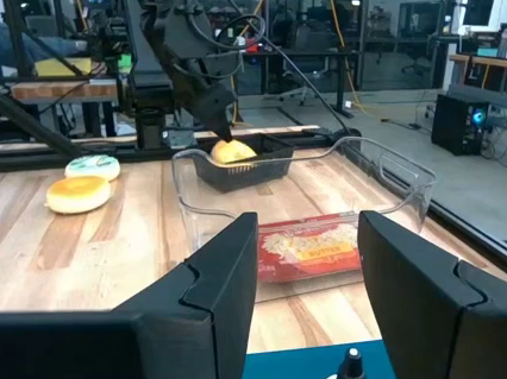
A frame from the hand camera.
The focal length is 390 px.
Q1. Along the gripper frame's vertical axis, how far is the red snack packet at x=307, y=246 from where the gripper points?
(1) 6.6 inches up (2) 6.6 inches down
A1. (2)

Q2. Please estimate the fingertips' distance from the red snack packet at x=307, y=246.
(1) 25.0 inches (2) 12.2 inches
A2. (2)

